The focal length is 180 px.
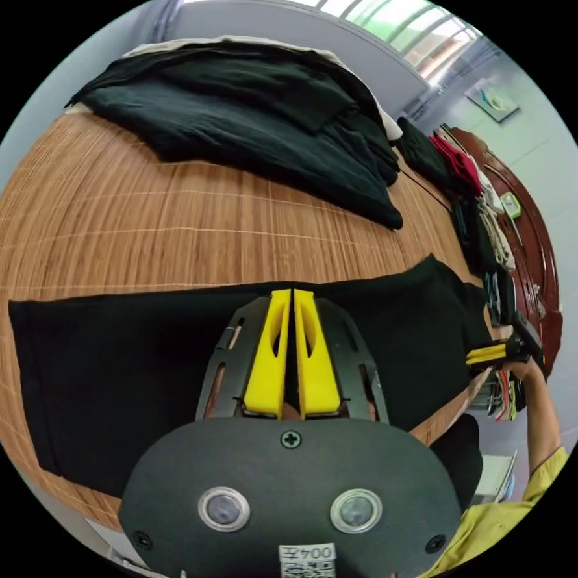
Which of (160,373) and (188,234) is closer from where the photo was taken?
(160,373)

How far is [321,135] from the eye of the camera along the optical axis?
331mm

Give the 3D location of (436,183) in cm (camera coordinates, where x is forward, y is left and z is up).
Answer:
(71.5, -81.3, 59.4)

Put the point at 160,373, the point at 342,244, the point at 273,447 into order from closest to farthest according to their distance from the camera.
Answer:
the point at 273,447
the point at 160,373
the point at 342,244

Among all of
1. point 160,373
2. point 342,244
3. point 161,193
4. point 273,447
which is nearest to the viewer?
point 273,447

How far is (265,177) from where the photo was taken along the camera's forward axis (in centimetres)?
27.2

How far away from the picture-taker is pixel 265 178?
0.890ft

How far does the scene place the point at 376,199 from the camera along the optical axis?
1.031ft

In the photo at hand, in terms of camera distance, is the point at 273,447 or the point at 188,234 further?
the point at 188,234

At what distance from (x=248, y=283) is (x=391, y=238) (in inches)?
12.86

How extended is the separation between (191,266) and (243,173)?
0.178 metres

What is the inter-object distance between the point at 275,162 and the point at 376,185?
224 millimetres

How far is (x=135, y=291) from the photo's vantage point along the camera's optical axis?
0.158 m

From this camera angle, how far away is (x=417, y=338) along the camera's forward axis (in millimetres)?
273

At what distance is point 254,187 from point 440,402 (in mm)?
533

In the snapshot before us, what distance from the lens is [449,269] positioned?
0.391 meters

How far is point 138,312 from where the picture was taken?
5.59 inches

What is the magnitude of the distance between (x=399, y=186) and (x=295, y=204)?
464 millimetres

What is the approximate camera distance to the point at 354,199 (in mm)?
308

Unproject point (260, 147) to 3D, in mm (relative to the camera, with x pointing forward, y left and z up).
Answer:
(240, 45, 226)

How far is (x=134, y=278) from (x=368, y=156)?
1.654ft

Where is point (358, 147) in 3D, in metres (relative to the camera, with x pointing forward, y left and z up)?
(0.339, -0.161, 0.333)

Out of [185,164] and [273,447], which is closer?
[273,447]
